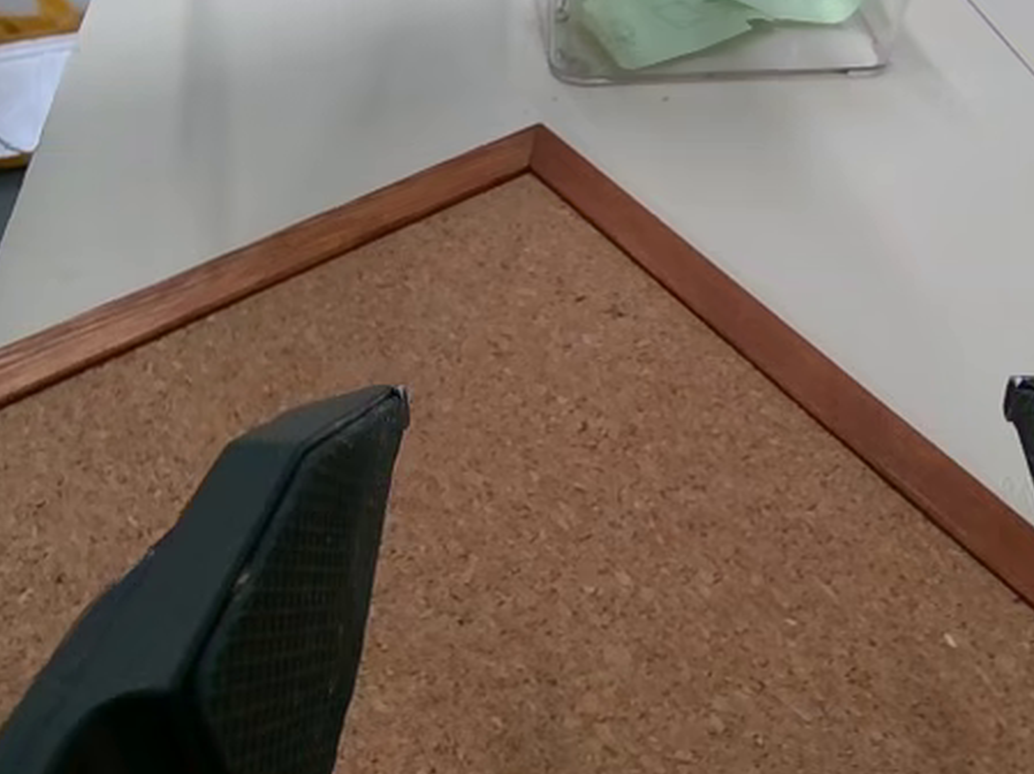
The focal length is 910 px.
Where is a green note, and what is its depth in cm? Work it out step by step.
Position in the image: (659, 12)
Opposite edges: (585, 25), (731, 1)
Size in pixels = √((731 − 585)² + (25 − 1)²) = 148 px
Real size ≈ 5.8 cm
Depth = focal length × real size ÷ size in pixels = 910 × 5.8 ÷ 148 = 35.7 cm
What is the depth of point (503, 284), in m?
0.259
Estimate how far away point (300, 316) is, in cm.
24.5
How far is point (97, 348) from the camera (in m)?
0.229
